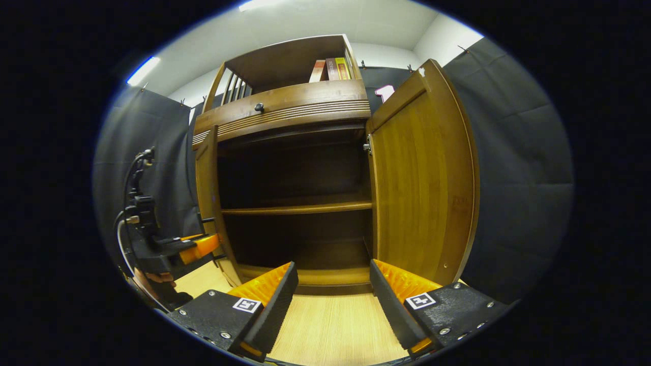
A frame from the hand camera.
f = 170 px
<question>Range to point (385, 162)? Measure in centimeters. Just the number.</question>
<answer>30.6</answer>
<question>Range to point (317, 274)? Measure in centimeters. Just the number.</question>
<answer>53.9</answer>
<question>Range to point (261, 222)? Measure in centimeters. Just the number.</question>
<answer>85.6</answer>
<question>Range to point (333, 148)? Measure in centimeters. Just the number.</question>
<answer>79.1</answer>
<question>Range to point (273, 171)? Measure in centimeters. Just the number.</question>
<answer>81.3</answer>
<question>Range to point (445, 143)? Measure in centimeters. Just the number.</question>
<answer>12.2</answer>
